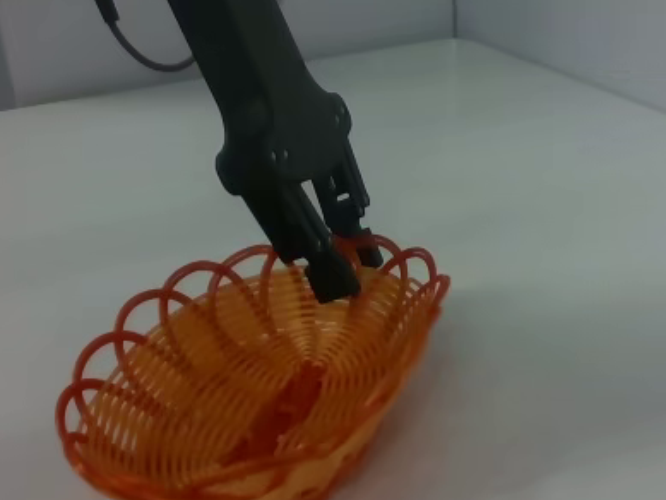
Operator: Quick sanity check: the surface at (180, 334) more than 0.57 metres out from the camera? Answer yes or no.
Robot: no
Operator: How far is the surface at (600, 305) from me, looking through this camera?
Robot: 0.484 metres
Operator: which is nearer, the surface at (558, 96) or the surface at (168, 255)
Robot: the surface at (168, 255)
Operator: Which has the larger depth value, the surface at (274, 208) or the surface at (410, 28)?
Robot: the surface at (410, 28)
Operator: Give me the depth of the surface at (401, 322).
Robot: 0.417 metres
